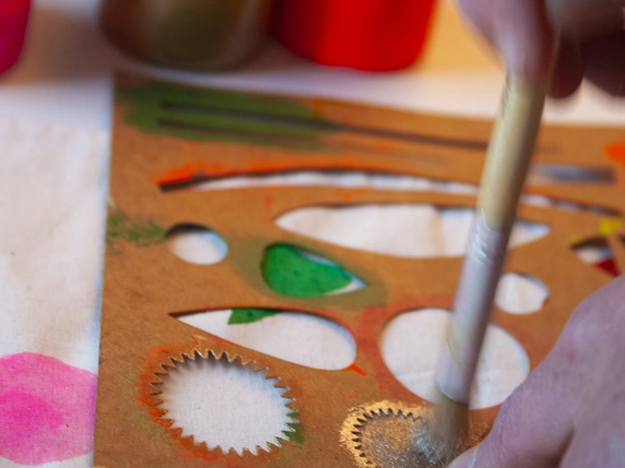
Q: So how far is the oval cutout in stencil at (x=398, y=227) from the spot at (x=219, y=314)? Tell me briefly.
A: Best guess: 51 millimetres.
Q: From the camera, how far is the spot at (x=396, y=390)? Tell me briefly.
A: About 330 millimetres from the camera.
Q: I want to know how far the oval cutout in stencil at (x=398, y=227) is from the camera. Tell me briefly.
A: Roughly 368 millimetres.
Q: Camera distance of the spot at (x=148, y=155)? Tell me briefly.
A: 369 millimetres.
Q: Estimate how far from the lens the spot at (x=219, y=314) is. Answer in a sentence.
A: It's 338 millimetres away.
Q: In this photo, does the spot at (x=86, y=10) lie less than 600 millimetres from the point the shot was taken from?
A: Yes
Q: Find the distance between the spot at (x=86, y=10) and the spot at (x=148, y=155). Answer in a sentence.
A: I get 61 millimetres.
